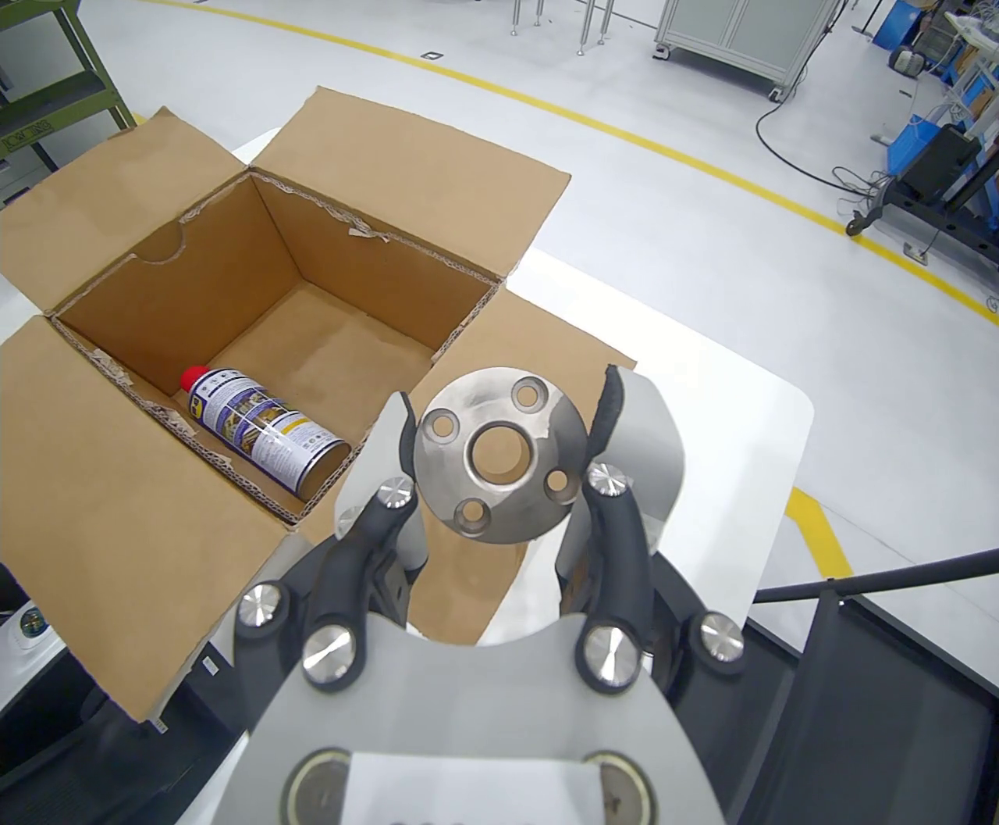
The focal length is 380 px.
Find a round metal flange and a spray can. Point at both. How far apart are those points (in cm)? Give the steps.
Round metal flange: at (518, 508), depth ~ 11.9 cm
Spray can: at (300, 454), depth ~ 32.5 cm
Gap across the image ~ 17.3 cm
Depth gap = 32.5 - 11.9 = 20.6 cm
Total distance = sqrt(gap across the image**2 + depth gap**2) = sqrt(17.3**2 + 20.6**2) = 26.9 cm
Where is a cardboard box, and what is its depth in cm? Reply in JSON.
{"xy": [341, 270], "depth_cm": 41.8}
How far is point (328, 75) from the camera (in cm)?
194.0
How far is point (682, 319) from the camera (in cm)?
125.9
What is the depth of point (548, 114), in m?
1.848
